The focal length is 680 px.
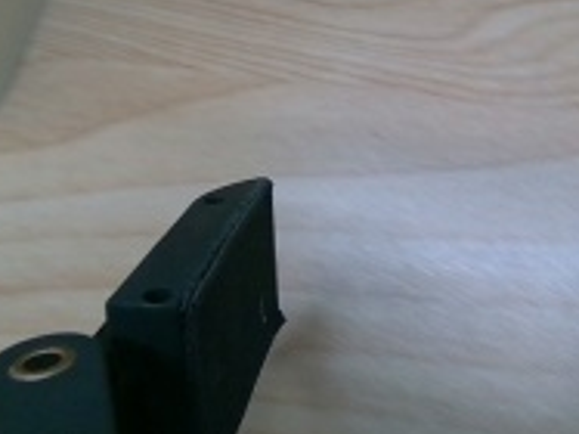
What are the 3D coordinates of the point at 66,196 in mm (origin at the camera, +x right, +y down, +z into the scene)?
(-41, -4, 138)

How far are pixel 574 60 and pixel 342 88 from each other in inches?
1.83

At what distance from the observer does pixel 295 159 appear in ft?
0.423

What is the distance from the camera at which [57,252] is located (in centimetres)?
13.2

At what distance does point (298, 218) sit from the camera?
4.84 inches

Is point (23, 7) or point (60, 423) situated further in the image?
point (23, 7)

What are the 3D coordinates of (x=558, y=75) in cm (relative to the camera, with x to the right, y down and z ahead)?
(5.2, -2.7, 12.3)

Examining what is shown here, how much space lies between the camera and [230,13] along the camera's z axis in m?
0.151

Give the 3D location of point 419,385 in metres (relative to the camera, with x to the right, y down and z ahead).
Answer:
(0.020, 0.026, 0.104)

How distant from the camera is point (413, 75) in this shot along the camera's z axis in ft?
0.431

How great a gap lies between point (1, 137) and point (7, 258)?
0.029 m

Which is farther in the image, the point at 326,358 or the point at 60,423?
the point at 326,358

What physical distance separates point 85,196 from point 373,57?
62mm

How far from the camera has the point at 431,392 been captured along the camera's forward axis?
0.338 ft

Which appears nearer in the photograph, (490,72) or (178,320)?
(178,320)

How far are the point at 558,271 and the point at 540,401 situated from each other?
0.071ft

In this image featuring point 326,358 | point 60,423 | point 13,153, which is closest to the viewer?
point 60,423

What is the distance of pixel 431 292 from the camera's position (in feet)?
0.362

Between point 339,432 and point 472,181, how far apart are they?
1.90 inches

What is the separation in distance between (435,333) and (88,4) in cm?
11.1

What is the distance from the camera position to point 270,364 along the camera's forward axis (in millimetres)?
112

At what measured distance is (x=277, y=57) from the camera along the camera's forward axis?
0.466ft

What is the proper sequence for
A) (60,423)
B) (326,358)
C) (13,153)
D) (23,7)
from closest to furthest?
(60,423)
(326,358)
(13,153)
(23,7)
